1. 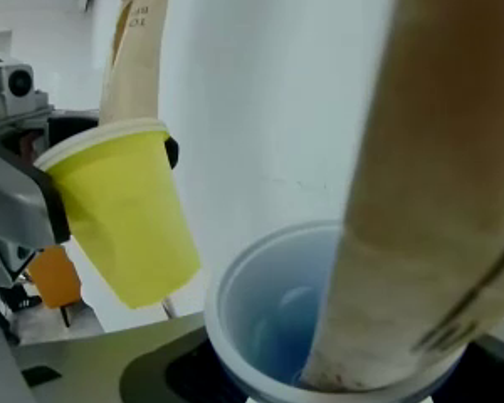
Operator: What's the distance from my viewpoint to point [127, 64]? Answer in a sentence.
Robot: Its depth is about 13.5 centimeters.
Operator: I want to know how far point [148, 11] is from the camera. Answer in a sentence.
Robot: It's about 13.9 centimeters away.
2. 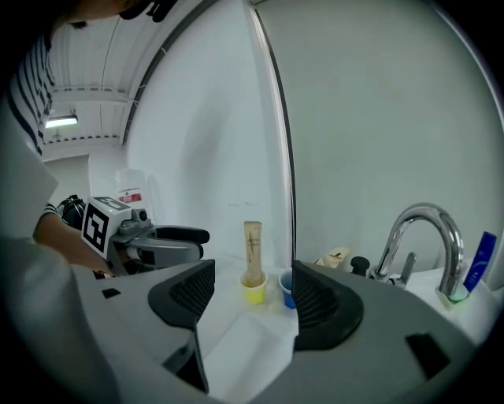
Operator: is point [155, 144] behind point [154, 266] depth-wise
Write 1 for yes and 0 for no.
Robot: 1
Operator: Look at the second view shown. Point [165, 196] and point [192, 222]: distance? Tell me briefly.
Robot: Straight line: 33.9 centimeters.
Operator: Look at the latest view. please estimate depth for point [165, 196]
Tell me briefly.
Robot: Approximately 67.8 centimeters.
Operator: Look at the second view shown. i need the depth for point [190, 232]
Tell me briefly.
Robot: Depth: 20.1 centimeters.
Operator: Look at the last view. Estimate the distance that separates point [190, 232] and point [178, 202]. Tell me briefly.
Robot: Roughly 47.5 centimeters.
